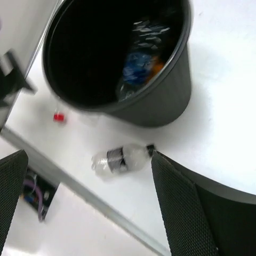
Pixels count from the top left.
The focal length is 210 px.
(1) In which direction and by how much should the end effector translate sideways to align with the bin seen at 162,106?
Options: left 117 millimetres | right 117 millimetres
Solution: right 117 millimetres
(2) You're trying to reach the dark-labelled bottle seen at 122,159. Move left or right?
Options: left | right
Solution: right
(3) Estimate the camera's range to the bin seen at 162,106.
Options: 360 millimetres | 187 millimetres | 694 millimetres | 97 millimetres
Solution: 360 millimetres
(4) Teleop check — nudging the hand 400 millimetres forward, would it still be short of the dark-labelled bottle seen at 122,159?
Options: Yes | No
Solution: No
